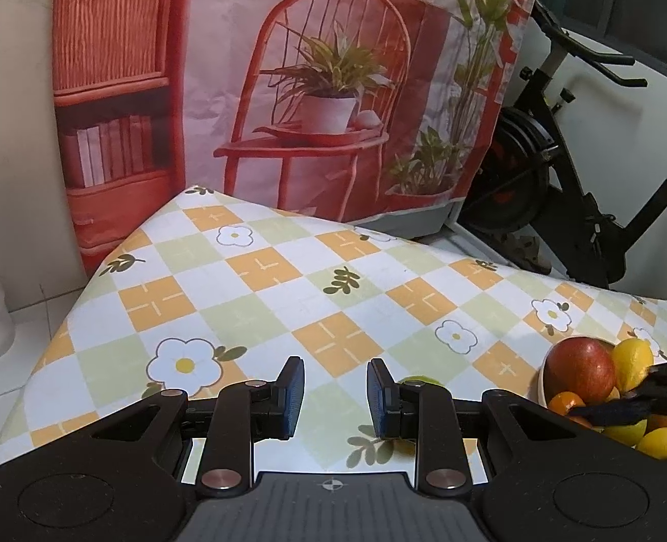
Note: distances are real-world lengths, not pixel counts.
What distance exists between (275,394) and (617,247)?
4.280 feet

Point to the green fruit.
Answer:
[432, 380]

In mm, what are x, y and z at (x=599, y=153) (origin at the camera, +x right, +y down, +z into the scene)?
(1030, -460, 1165)

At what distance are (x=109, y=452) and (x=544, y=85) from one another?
1422 mm

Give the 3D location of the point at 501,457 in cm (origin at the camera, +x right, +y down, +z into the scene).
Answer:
(3.6, 4.0, 6.9)

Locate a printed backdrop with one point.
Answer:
(290, 75)

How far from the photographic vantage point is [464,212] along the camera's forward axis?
145.0cm

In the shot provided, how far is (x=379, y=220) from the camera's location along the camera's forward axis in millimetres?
1101

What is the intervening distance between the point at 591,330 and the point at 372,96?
2.175 ft

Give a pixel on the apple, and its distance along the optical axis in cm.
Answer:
(582, 369), 25.5 cm

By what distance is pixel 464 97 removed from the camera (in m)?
0.988

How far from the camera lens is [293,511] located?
0.052m

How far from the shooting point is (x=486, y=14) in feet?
2.701

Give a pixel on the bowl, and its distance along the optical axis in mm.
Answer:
(543,381), 276 mm

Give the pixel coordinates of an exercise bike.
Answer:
(591,207)

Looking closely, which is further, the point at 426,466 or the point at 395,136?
the point at 395,136

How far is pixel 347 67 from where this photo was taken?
70.6 centimetres

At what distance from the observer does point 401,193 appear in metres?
1.086

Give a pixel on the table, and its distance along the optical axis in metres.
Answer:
(260, 299), 0.328 metres

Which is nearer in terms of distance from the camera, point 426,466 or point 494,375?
point 426,466

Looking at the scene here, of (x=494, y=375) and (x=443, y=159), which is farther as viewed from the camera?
(x=443, y=159)

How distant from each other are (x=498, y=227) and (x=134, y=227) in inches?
48.91

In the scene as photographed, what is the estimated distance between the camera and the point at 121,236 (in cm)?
61.0
